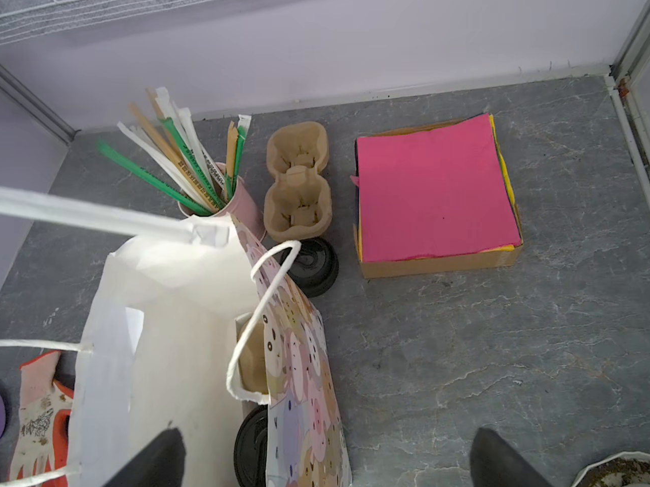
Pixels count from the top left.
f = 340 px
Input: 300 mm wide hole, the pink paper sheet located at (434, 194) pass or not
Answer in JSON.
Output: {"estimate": true}
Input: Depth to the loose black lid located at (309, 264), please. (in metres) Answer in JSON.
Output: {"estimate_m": 0.503}
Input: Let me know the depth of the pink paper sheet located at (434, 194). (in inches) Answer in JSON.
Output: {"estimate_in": 19.1}
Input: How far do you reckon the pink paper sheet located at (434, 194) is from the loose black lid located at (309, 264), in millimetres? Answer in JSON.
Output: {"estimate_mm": 203}
